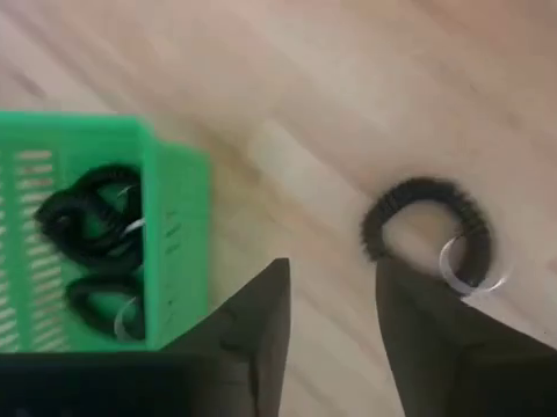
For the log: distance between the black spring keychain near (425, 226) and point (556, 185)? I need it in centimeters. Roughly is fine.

about 5 centimetres

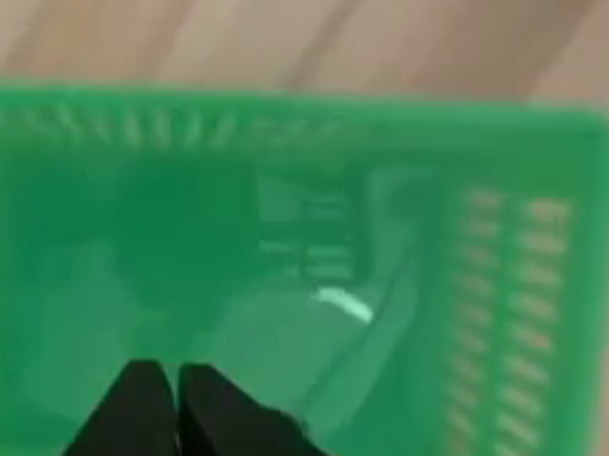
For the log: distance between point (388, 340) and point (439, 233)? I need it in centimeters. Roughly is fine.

about 3 centimetres

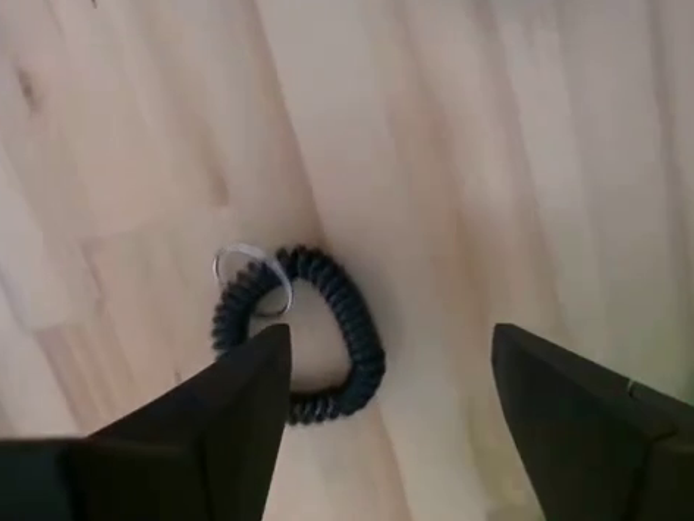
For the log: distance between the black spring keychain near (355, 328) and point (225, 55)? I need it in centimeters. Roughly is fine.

about 7 centimetres

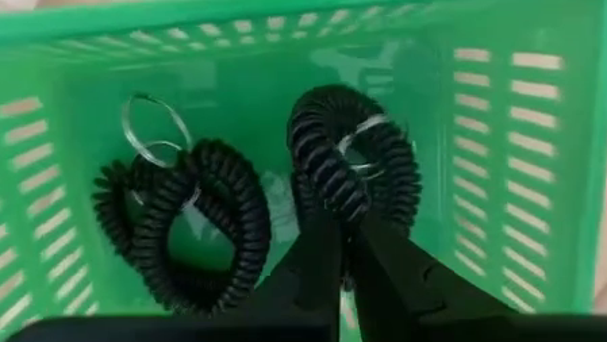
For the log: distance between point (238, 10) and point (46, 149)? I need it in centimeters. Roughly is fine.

about 8 centimetres

